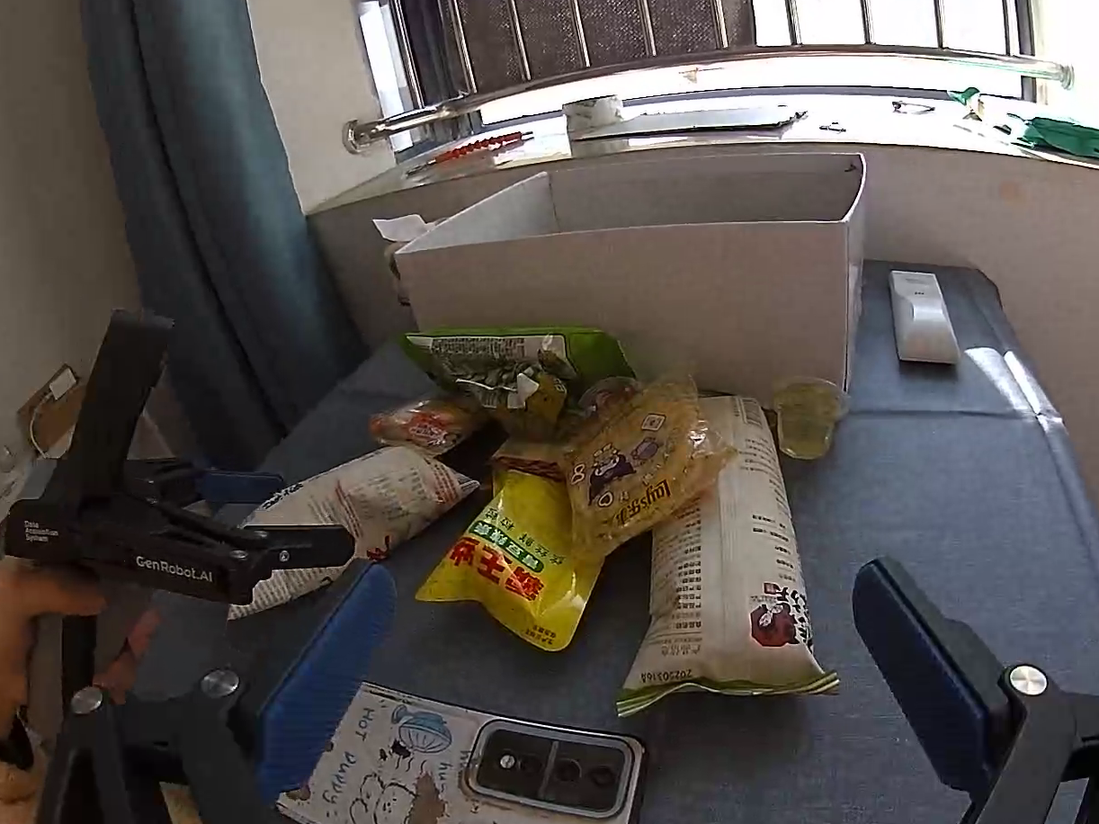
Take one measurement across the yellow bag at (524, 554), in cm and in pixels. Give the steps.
Real size ≈ 6.1 cm
Endpoints: (466, 531), (594, 582)
Size in pixels = sqrt((594 - 466)^2 + (582 - 531)^2) = 138 px
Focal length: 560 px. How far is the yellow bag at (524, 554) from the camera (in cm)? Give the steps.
Depth = focal length * real size / size in pixels = 560 * 6.1 / 138 = 24.8 cm
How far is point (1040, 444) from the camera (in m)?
0.256
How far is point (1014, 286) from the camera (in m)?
0.458
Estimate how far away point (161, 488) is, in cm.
20.6
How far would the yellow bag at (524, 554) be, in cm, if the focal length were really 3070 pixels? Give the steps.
Depth = focal length * real size / size in pixels = 3070 * 6.1 / 138 = 135.7 cm
